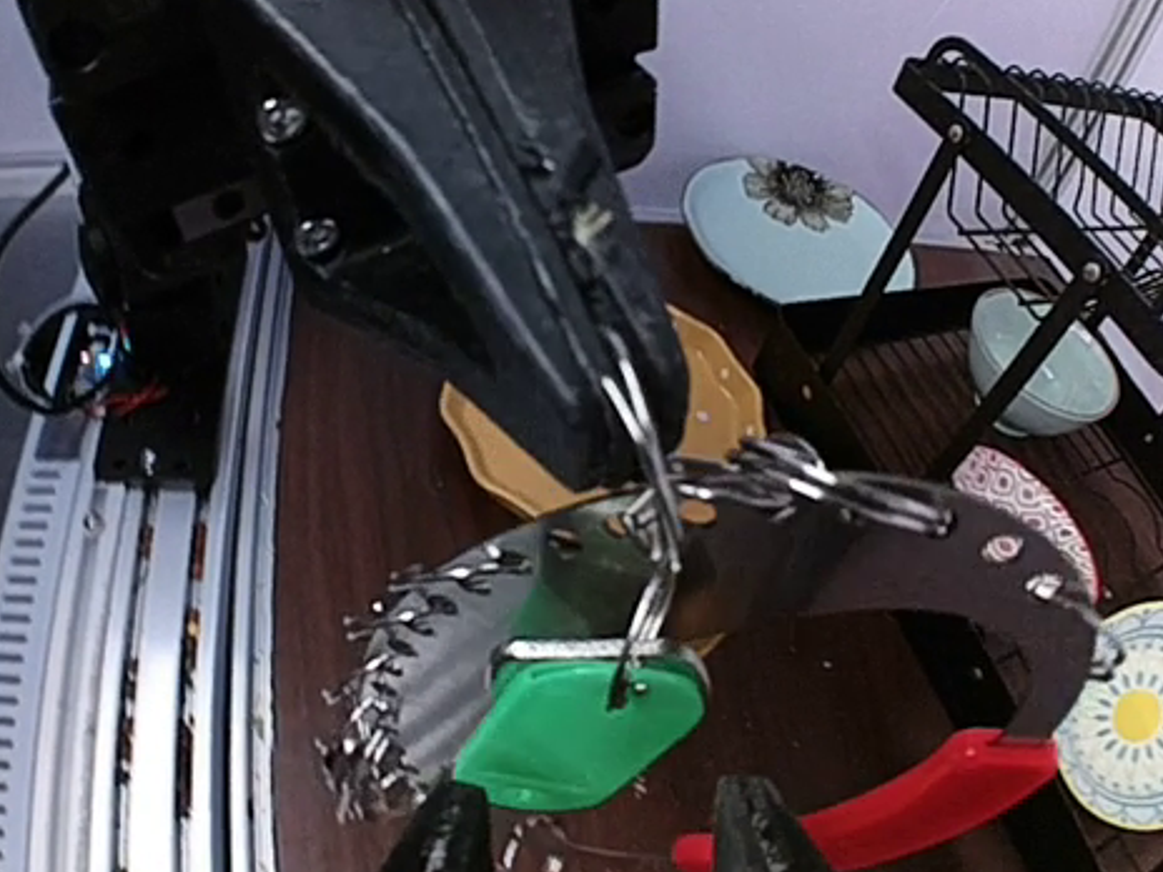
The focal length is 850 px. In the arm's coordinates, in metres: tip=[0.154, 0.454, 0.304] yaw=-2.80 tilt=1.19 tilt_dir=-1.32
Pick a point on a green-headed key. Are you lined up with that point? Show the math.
Green-headed key: pixel (577, 720)
Where the gripper would land, going straight down: (597, 821)
Offset right in the image ≈ -0.004 m
Offset up in the image ≈ 0.010 m
Image right, in the arm's axes = (cos(yaw), sin(yaw)) = (cos(-2.80), sin(-2.80)) = (-0.942, -0.335)
Image up, in the arm's axes = (-sin(yaw), cos(yaw)) = (0.335, -0.942)
Move = offset right × image right + offset up × image up = -0.004 × (-0.942, -0.335) + 0.010 × (0.335, -0.942) = (0.007, -0.008) m
Target = tip + move = (0.154, 0.454) + (0.007, -0.008) = (0.161, 0.446) m
Distance to move = √(0.007² + (-0.008)²) = 0.011 m
Lined up (within 0.02 m)? 0.011 < 0.02, so yes
